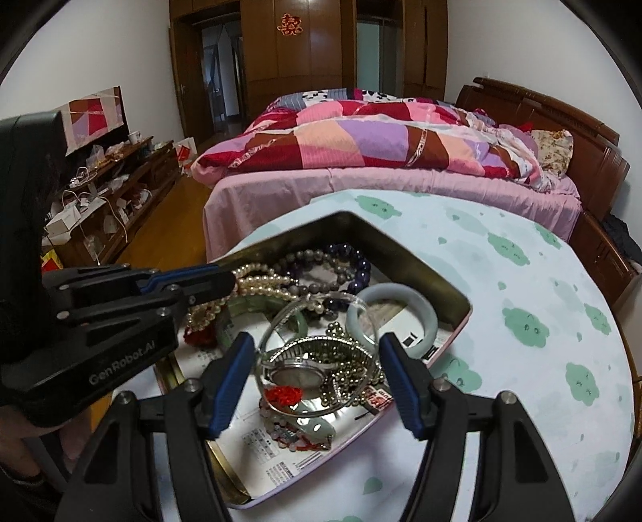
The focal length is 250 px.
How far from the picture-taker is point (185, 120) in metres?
2.43

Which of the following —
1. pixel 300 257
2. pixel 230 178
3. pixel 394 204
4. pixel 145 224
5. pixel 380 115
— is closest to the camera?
pixel 300 257

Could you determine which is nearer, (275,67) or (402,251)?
(402,251)

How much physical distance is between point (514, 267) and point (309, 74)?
3174mm

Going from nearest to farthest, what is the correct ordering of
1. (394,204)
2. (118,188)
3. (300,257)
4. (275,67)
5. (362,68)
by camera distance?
(300,257)
(394,204)
(118,188)
(275,67)
(362,68)

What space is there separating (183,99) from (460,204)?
3.46 m

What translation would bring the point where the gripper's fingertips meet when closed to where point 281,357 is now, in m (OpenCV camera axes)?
(-0.021, 0.016, 0.018)

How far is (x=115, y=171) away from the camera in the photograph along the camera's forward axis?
47.47 inches

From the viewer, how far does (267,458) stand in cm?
11.7

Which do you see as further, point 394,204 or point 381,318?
point 394,204

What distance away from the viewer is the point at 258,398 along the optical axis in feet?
0.48

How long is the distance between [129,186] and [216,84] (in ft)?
10.75

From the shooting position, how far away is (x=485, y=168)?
777 millimetres

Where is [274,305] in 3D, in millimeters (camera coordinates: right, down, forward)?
(-30, 24, 189)

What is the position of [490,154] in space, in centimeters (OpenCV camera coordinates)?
(81.4, -54.7, 80.7)

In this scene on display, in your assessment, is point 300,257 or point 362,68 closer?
point 300,257

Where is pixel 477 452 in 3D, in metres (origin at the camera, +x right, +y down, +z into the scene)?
(0.116, 0.126, 0.109)

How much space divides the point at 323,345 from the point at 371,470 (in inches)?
3.61

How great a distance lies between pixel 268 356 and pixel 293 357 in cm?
1.6

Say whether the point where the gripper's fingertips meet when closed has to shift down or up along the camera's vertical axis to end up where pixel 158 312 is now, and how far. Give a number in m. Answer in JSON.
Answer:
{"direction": "up", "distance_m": 0.020}

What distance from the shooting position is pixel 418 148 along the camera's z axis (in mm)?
743

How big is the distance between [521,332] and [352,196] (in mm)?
266

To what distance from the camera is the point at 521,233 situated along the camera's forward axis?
0.26 metres

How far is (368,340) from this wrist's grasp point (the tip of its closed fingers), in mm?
50

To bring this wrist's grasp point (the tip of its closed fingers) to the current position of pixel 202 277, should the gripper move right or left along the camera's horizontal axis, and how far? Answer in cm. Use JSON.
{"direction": "left", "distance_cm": 6.6}

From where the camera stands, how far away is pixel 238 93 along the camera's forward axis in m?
3.46

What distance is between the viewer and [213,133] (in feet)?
10.74
